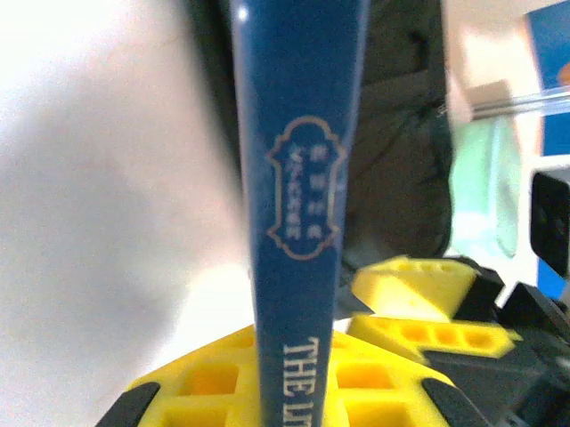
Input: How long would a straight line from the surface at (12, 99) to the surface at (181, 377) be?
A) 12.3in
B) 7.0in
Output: B
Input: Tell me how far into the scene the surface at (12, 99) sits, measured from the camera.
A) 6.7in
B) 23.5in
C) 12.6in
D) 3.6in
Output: A
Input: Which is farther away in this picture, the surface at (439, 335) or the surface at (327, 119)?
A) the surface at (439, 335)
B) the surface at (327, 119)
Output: A
